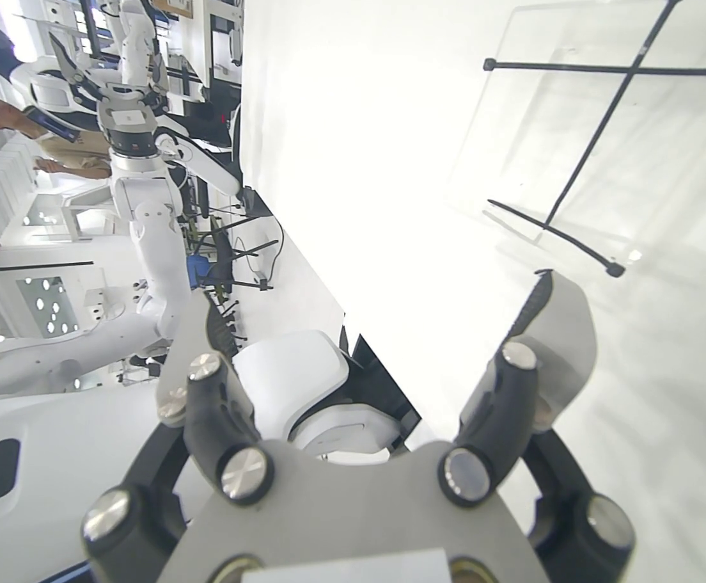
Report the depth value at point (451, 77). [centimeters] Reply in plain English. Point (451, 77) has a depth from the camera of 19.5 cm.
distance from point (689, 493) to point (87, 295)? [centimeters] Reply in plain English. As the crow flies, point (689, 493) to point (87, 295) is 651.7 cm.
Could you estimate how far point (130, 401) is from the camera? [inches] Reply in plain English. Measured from the camera, point (130, 401) is 18.2 in away.
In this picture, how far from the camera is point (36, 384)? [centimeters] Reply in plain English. The camera sees point (36, 384) at a depth of 53.2 cm.
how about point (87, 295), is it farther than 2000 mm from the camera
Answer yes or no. yes
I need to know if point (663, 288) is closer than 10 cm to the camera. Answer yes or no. no
